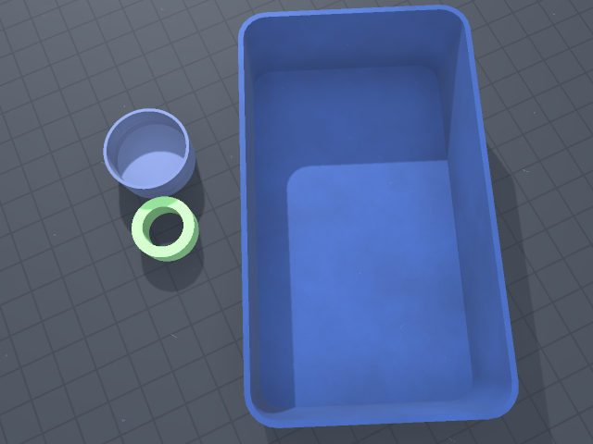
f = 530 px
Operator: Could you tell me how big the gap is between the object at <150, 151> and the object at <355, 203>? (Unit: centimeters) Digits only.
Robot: 4
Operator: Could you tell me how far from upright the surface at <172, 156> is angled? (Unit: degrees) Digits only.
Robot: 90
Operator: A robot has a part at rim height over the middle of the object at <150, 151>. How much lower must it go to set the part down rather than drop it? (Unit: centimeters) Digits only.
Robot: 2
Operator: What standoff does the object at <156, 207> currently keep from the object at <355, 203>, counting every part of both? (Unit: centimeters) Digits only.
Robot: 4
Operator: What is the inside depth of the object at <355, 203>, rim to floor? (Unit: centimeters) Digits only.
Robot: 8
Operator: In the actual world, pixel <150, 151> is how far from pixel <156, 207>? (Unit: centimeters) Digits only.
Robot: 5
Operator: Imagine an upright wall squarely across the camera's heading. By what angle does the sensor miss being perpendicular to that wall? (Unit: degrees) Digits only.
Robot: 14
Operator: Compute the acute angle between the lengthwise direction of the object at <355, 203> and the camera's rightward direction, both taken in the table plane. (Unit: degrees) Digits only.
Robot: 88
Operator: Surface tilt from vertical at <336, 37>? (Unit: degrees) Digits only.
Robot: 0
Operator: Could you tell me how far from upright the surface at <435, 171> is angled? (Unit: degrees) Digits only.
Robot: 90
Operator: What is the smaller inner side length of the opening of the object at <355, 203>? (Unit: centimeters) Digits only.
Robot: 16
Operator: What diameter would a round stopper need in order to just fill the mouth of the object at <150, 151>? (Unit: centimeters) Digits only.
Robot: 6
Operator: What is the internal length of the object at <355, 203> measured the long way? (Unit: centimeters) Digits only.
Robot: 28
